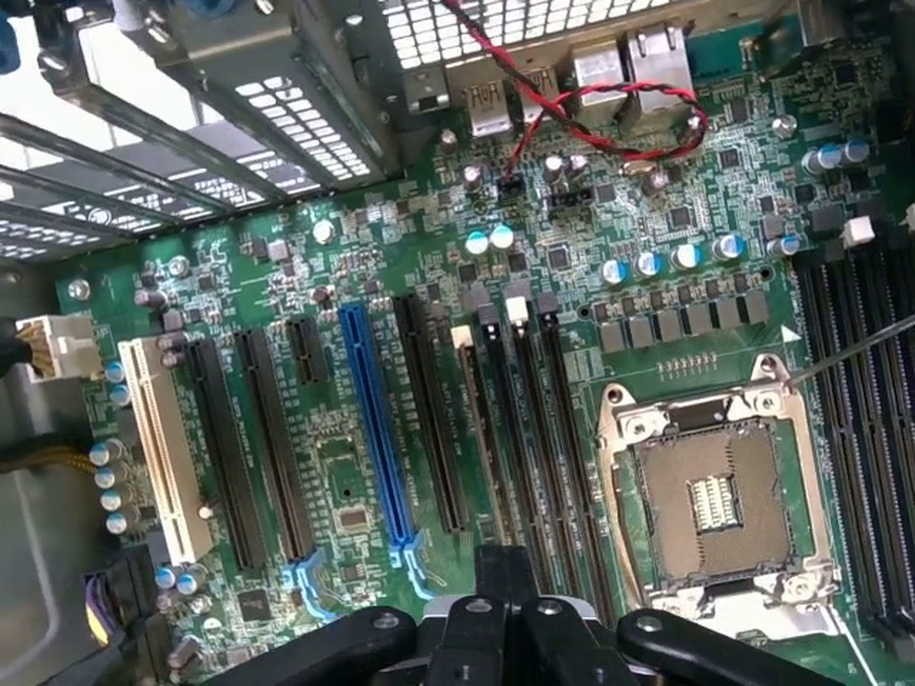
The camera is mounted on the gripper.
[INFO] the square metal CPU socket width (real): 0.05 m
